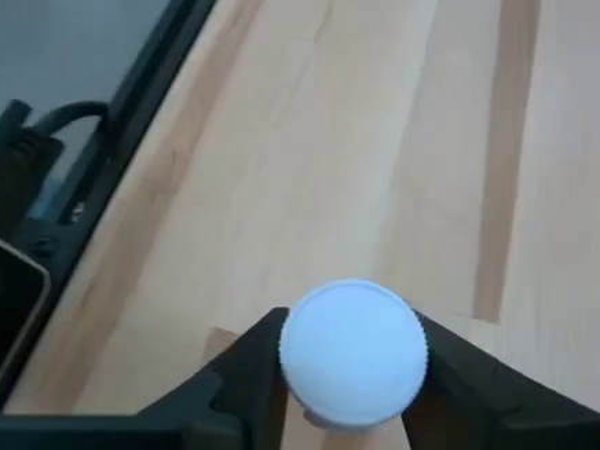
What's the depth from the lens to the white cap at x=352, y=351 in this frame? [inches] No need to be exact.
3 in
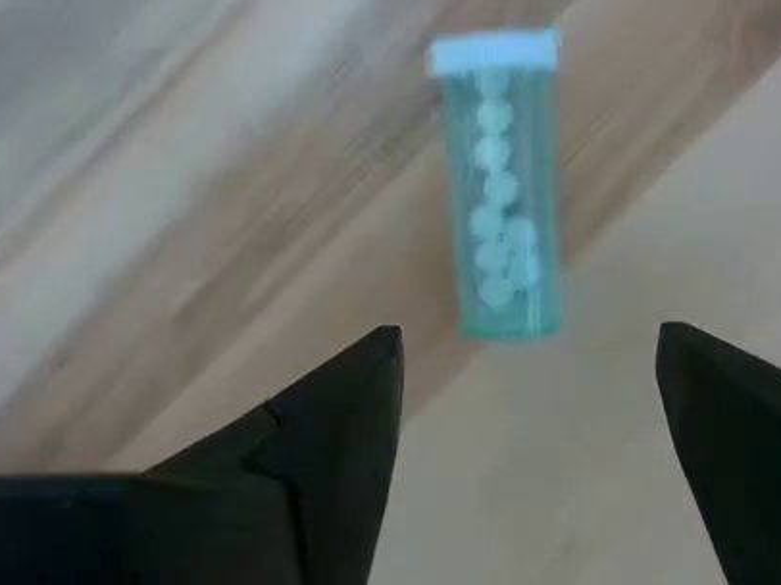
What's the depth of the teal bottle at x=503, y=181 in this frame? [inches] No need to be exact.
5 in
